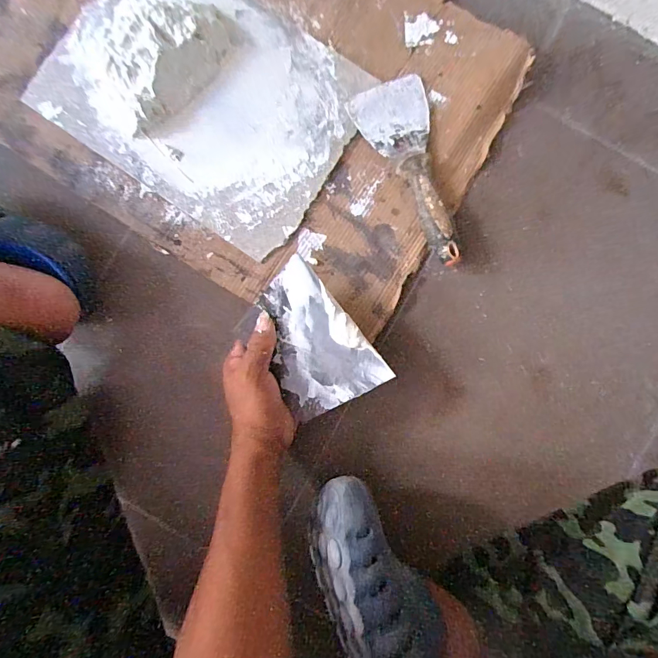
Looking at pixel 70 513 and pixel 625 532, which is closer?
pixel 70 513

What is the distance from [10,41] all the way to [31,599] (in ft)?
1.910

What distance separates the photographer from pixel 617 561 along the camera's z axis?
39.3cm

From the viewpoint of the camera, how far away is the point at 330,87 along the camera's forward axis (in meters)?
0.473

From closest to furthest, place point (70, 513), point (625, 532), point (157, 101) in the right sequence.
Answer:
point (70, 513)
point (625, 532)
point (157, 101)

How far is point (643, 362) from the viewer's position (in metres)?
0.472

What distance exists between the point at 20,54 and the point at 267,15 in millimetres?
287

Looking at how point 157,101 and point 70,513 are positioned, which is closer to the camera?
point 70,513

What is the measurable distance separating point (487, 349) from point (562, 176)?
21.2 cm

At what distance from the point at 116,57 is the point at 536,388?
56.8cm

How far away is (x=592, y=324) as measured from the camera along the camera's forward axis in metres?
0.471

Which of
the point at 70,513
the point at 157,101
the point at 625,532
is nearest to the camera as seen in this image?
the point at 70,513

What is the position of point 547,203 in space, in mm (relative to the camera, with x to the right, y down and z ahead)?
(240, -138, 476)

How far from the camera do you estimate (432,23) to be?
48.8 cm

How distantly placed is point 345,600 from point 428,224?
1.170 feet

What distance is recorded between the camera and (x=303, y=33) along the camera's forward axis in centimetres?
48.0

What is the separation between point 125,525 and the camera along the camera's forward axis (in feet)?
1.315

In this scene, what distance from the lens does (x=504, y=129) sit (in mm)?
481

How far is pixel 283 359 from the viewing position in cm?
41.0

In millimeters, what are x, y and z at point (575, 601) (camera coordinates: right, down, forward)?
(229, 255, 393)

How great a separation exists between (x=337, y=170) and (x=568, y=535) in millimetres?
460

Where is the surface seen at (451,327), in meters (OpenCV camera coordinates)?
(0.132, -0.001, 0.461)

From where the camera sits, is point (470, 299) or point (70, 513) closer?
point (70, 513)
